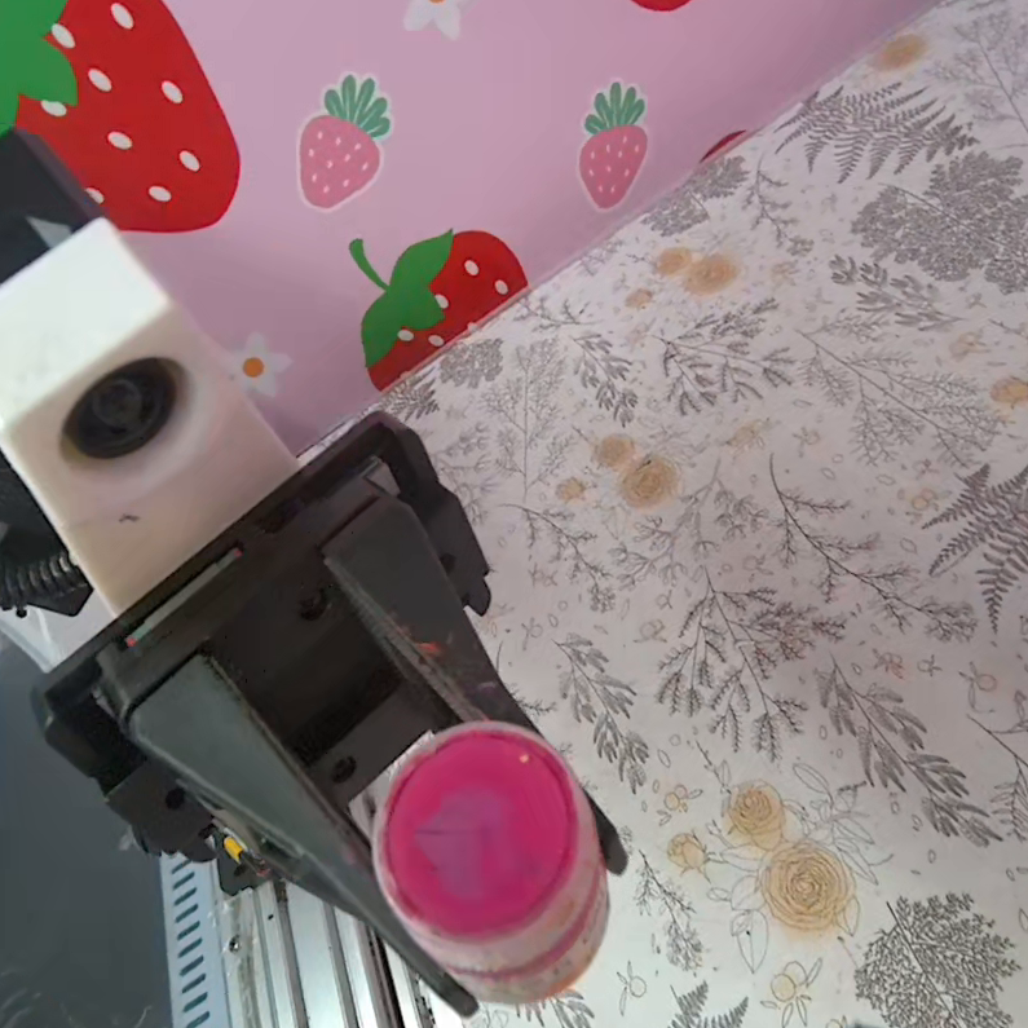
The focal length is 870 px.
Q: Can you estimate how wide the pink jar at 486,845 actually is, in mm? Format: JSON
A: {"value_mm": 30}
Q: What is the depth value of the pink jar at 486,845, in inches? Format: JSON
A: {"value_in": 4.9}
